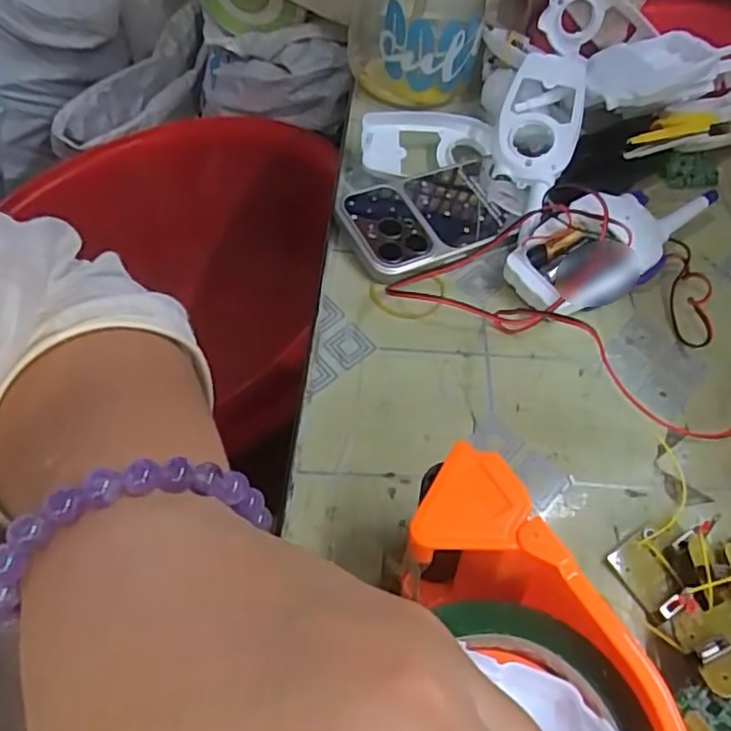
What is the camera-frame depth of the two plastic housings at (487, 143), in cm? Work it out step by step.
Opposite edges: (361, 131), (580, 131)
Actual size across the line of sight ≈ 16.1 cm
Size in the image = 580 − 361 = 219 px
Focal length ≈ 640 px
Depth = focal length × actual size / size in the image = 640 × 16.1 / 219 = 47.1 cm
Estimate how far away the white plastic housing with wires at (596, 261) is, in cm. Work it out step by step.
Opposite edges: (521, 299), (713, 188)
Actual size across the line of sight ≈ 14.6 cm
Size in the image = √((713 − 521)² + (299 − 188)²) = 222 px
Depth = focal length × actual size / size in the image = 640 × 14.6 / 222 = 42.1 cm
